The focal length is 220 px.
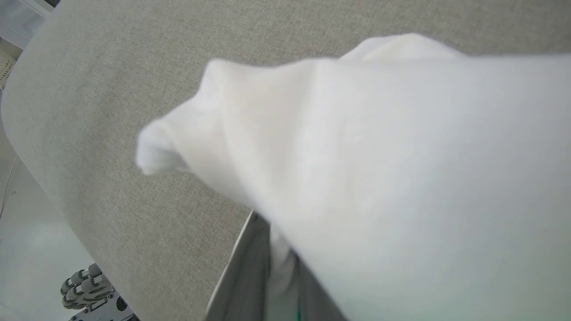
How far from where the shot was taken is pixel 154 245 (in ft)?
0.487

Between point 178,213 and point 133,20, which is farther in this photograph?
point 133,20

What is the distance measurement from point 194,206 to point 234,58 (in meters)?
0.100

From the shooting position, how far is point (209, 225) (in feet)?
0.448

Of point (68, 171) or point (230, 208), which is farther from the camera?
point (68, 171)

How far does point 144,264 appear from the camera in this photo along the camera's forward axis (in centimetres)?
15.0

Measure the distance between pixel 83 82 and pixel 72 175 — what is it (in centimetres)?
8.5

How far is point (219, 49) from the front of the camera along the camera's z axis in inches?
5.94

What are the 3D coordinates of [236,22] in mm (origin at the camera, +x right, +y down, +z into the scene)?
(-34, -97, 154)

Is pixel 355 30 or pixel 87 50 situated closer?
pixel 355 30

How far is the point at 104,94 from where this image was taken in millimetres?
182

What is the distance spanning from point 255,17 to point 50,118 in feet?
0.737

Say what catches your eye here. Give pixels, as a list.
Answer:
- white garment (379, 178)

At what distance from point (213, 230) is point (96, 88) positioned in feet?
0.552

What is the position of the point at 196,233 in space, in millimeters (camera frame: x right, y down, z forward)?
(-55, 47, 139)

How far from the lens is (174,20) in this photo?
170 millimetres

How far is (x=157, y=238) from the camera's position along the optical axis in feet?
0.486

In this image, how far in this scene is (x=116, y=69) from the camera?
18.0 cm
